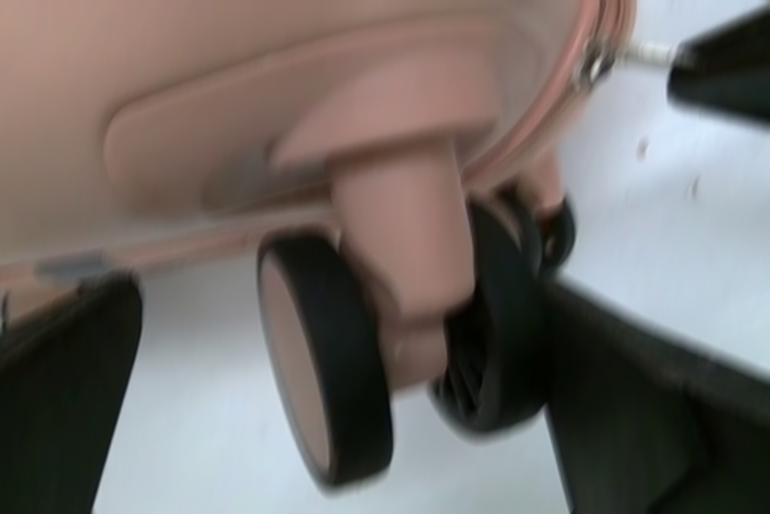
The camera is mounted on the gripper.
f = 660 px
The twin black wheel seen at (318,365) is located 0.03 metres from the end effector's fingertips.
